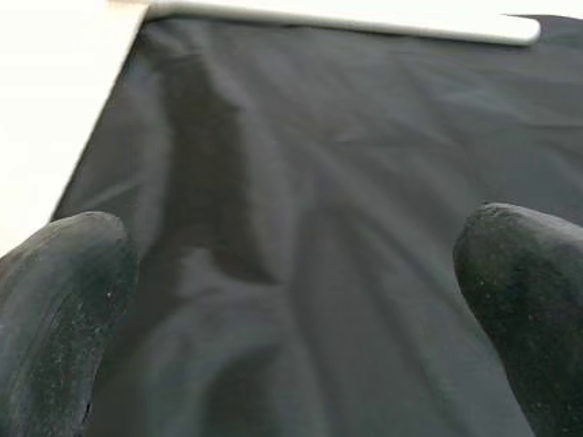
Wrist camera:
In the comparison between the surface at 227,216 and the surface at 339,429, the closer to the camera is the surface at 339,429.
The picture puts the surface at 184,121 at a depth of 33 cm.
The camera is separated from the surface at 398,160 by 34 cm.
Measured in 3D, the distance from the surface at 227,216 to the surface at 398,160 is 12 cm.
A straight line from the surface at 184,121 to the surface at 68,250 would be 27 cm long.
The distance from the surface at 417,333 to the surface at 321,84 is 22 cm.
